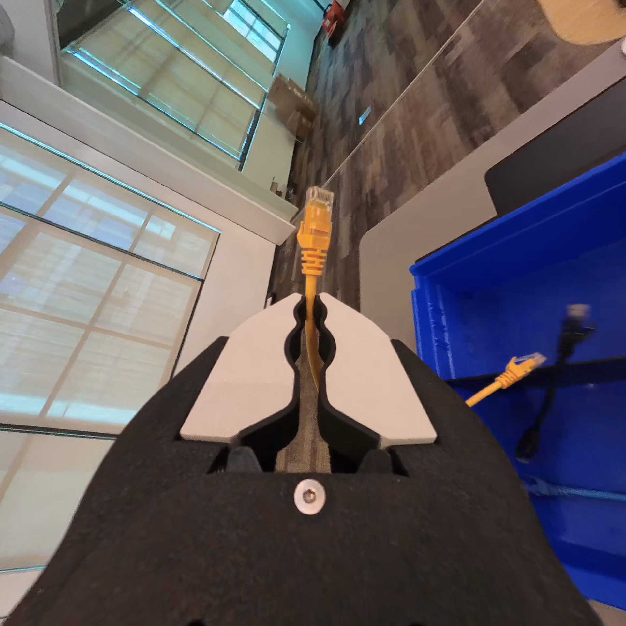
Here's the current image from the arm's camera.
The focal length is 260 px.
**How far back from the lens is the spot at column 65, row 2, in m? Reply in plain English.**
The spot at column 65, row 2 is at a depth of 2.673 m.

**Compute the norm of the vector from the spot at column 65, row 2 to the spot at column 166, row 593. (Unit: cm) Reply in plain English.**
Measured point to point, the spot at column 65, row 2 and the spot at column 166, row 593 are 483.9 cm apart.

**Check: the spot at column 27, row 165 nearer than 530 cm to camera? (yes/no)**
yes

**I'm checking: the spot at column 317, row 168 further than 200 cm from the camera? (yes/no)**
yes

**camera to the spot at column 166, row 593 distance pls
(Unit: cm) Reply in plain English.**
In this image, the depth of the spot at column 166, row 593 is roughly 3.8 cm.

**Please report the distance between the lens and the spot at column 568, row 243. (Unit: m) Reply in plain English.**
The estimated depth of the spot at column 568, row 243 from the camera is 0.270 m.

